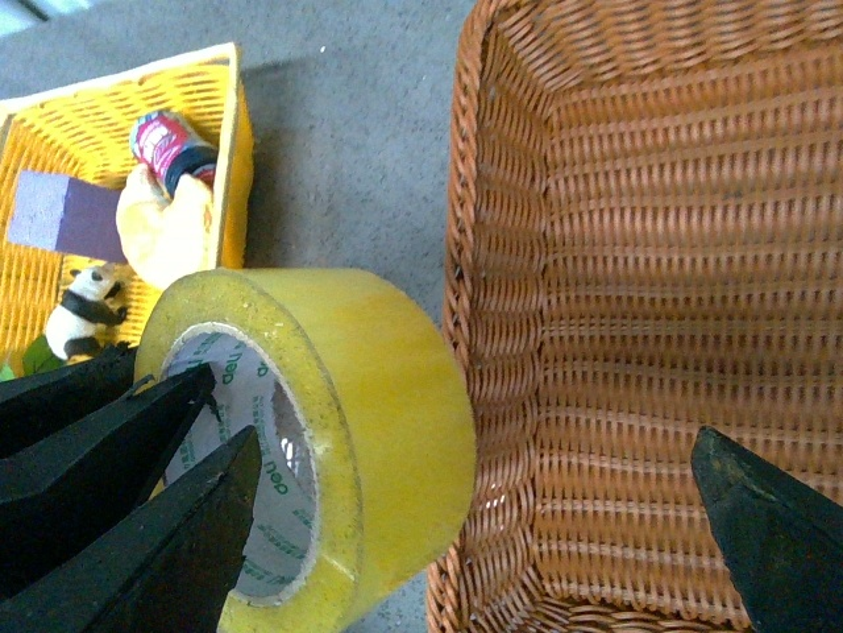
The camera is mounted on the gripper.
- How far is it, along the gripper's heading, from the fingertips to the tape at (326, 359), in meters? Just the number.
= 0.03
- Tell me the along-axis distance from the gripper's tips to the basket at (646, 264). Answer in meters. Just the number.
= 0.17
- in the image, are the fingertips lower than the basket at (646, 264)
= yes
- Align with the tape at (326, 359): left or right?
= left
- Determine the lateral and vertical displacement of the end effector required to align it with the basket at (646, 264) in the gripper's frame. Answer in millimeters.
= right 104 / down 37
